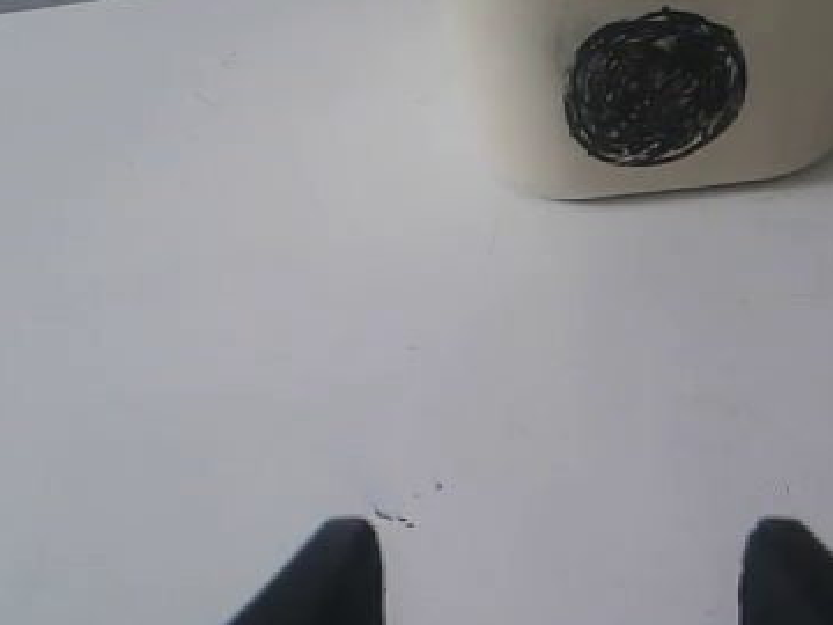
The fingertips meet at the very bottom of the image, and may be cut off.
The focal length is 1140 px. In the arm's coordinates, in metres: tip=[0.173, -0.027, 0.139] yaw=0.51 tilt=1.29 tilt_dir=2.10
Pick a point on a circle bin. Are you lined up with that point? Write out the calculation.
Circle bin: pixel (642, 1)
Where the gripper would land if lowered vertically: below the image
Offset right in the image ≈ 0.027 m
Offset up in the image ≈ 0.292 m
Image right, in the arm's axes = (cos(yaw), sin(yaw)) = (cos(0.51), sin(0.51)) = (0.873, 0.488)
Image up, in the arm's axes = (-sin(yaw), cos(yaw)) = (-0.488, 0.873)
Move = offset right × image right + offset up × image up = 0.027 × (0.873, 0.488) + 0.292 × (-0.488, 0.873) = (-0.119, 0.268) m
Goal = tip + move = (0.173, -0.027) + (-0.119, 0.268) = (0.054, 0.241) m
Distance to move = √((-0.119)² + 0.268²) = 0.293 m
Lined up (within 0.02 m)? 0.293 ≥ 0.02, so no
